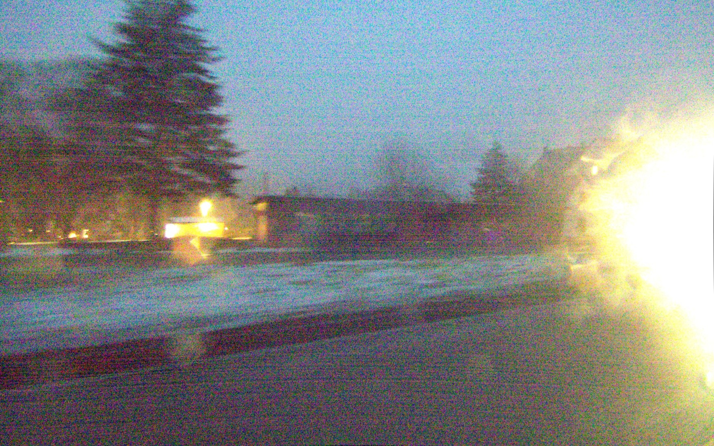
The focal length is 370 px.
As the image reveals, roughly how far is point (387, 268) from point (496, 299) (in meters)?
6.26

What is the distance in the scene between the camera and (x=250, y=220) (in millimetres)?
67021

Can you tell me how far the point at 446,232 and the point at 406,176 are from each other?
9.49m

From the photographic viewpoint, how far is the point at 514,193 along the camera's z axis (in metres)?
51.7

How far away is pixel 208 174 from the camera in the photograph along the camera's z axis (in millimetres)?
30283

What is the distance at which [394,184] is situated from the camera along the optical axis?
4568cm

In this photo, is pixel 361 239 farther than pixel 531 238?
No

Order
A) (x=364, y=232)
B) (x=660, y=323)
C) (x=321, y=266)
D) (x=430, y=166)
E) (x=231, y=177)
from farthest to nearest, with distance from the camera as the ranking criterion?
(x=430, y=166), (x=364, y=232), (x=231, y=177), (x=321, y=266), (x=660, y=323)

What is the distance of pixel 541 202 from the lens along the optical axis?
4680cm

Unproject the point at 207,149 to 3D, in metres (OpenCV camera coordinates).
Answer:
(-10.98, -5.30, 26.43)

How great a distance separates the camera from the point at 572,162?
57.8 metres

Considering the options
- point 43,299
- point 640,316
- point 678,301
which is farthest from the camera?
point 678,301

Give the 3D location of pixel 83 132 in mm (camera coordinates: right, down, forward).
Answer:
(-19782, -6446, 26213)

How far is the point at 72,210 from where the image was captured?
29557mm

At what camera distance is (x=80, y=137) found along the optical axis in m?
27.2

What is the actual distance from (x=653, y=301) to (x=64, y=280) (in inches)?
549

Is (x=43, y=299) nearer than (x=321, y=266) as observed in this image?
Yes

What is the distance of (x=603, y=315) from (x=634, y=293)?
3.09 meters

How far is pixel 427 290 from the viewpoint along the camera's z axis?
783 cm

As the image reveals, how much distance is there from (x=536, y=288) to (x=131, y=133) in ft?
78.8

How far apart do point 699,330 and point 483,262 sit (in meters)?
10.6

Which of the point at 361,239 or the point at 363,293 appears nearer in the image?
the point at 363,293

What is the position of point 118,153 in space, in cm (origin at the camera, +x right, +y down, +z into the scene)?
(-1615, -467, 2453)
